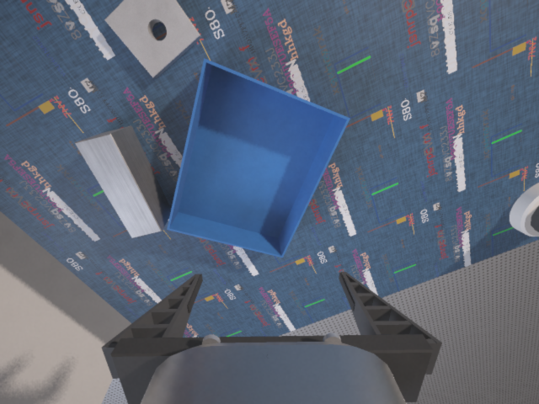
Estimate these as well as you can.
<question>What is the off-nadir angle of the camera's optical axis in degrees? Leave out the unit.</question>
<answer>27</answer>
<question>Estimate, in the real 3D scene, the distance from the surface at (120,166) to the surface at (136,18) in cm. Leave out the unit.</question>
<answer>13.6</answer>
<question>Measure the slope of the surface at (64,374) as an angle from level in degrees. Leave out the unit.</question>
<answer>90</answer>
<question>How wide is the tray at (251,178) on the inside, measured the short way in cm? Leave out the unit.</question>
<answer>14.4</answer>
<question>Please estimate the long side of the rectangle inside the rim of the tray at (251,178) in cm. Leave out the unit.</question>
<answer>18.1</answer>
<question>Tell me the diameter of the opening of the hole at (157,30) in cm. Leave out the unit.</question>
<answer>1.7</answer>
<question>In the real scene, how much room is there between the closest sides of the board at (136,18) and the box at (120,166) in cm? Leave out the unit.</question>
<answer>6.0</answer>
